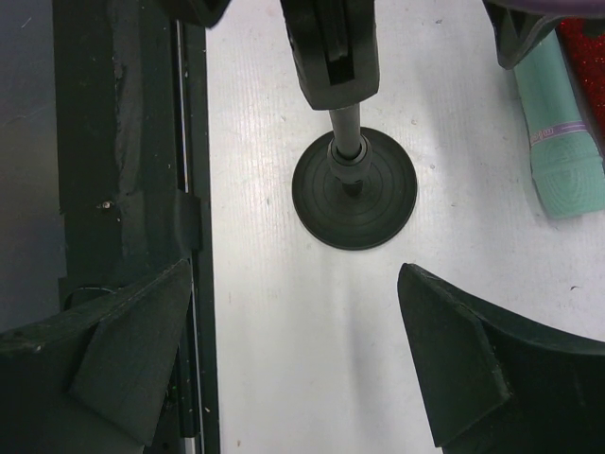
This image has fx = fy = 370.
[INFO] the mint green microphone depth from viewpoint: 27.2 cm
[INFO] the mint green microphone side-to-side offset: right: 20.1 cm
